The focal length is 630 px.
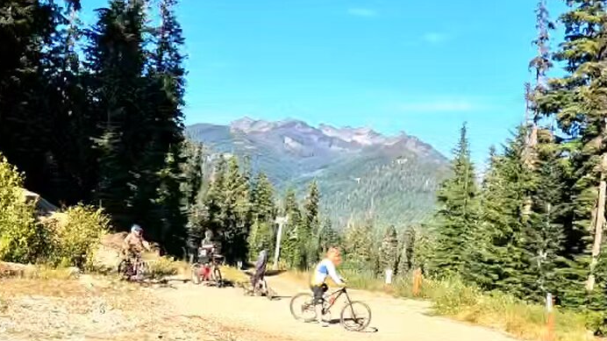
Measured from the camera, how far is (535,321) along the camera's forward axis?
1707 centimetres

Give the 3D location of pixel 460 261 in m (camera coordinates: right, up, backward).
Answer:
(12.75, -7.60, -53.54)

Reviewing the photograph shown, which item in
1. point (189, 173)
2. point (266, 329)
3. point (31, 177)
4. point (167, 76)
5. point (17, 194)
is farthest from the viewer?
point (189, 173)

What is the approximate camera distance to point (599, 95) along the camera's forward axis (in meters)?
34.6

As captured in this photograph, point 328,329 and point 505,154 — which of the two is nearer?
point 328,329

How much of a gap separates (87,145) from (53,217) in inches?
970

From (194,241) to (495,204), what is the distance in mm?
27163

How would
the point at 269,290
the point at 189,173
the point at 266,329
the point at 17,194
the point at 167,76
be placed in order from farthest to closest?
1. the point at 189,173
2. the point at 167,76
3. the point at 269,290
4. the point at 17,194
5. the point at 266,329

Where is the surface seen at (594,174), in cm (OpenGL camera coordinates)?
(1462, -34, -3443)

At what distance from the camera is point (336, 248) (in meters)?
15.4

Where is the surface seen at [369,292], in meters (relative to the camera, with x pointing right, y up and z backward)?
(2.68, -5.07, -26.37)

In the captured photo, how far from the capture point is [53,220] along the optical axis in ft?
55.0

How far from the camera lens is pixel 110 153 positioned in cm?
3968

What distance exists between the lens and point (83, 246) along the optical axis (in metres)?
16.3

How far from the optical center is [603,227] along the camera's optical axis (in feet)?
113

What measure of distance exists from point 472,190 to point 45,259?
48706 mm

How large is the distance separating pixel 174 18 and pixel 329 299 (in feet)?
135

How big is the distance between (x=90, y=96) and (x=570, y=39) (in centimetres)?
2913

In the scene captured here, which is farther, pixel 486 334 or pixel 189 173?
pixel 189 173

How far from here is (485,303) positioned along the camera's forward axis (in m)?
18.7

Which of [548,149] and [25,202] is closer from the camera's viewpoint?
[25,202]

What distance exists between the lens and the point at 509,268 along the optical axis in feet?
136

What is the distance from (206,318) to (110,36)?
35.2 m
